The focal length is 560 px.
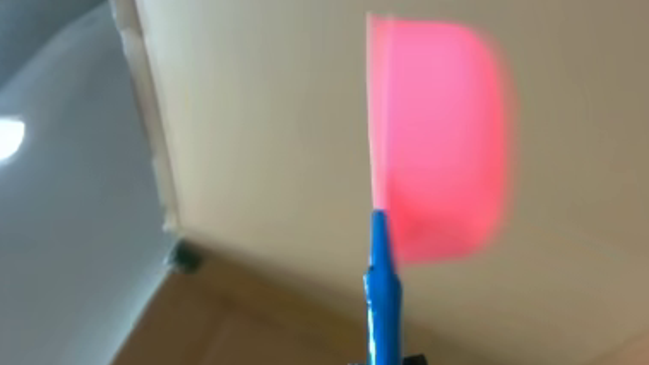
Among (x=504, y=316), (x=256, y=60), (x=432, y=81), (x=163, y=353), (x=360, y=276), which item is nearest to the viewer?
(x=432, y=81)

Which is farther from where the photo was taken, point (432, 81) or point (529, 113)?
point (529, 113)

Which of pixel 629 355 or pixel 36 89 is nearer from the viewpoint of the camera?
pixel 629 355

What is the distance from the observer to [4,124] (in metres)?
1.947

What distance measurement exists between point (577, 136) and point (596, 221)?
132 millimetres

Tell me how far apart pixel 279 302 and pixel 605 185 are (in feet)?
2.166

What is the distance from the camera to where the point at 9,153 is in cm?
205.3

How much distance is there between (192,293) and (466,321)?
0.495 m

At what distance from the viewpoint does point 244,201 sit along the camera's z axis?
0.897m

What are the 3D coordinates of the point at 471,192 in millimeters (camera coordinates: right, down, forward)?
(37, 3, 136)

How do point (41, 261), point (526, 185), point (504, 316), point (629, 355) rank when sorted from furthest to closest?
1. point (41, 261)
2. point (504, 316)
3. point (629, 355)
4. point (526, 185)

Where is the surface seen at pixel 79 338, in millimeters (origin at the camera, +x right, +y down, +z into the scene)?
(-882, 572, 2139)

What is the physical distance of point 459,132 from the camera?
0.439ft

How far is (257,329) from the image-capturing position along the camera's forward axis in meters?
1.015

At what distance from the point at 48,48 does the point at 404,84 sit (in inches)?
95.18

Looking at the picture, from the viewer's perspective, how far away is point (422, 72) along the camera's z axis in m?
0.138

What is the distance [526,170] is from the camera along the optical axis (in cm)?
57.2

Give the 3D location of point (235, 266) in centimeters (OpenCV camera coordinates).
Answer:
(-16.2, 15.8, 107.0)

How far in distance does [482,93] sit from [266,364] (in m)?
0.925

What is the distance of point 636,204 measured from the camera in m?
0.532

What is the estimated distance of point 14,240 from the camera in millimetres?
2285

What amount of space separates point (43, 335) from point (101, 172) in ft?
2.226

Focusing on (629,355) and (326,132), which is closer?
(326,132)
